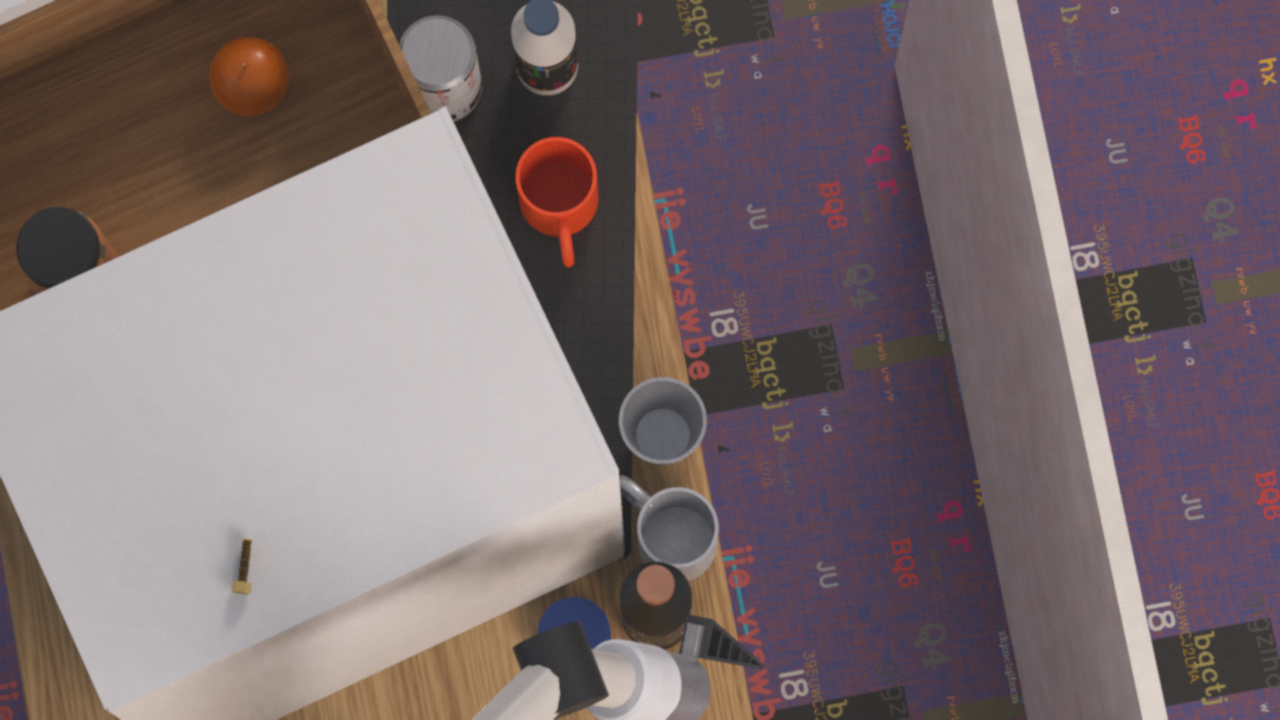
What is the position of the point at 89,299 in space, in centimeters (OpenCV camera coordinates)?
(-41.2, -4.5, 288.1)

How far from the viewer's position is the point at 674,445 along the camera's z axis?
3332mm

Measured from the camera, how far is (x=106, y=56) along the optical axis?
3072 millimetres

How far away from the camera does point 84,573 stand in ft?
9.332

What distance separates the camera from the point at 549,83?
3353 mm

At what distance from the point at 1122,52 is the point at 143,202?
1.421m

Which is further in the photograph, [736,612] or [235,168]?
[736,612]

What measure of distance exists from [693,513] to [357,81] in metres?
0.514

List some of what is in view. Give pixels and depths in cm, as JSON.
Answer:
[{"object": "bottle", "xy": [655, 604], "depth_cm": 309.4}, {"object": "cup", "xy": [662, 420], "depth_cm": 333.6}]

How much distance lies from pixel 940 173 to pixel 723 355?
340 millimetres

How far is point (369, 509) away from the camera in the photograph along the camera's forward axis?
285.2 cm

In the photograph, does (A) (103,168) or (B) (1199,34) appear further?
(B) (1199,34)

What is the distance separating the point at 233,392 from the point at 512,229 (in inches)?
21.88

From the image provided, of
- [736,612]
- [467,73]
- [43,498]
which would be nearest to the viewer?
[43,498]

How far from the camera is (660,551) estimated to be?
3.316 metres

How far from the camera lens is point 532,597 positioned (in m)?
3.299

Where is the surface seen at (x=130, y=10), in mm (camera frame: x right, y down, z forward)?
(-402, -276, 3038)

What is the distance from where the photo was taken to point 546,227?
334.1 centimetres
